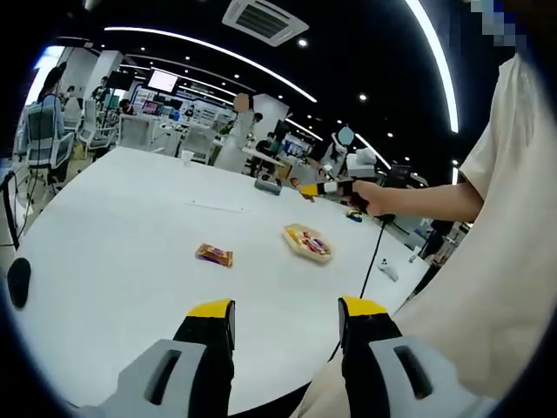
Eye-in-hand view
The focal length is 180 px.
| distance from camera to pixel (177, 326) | 20 cm |
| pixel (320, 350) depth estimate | 27 cm |
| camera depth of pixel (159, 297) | 23 cm |
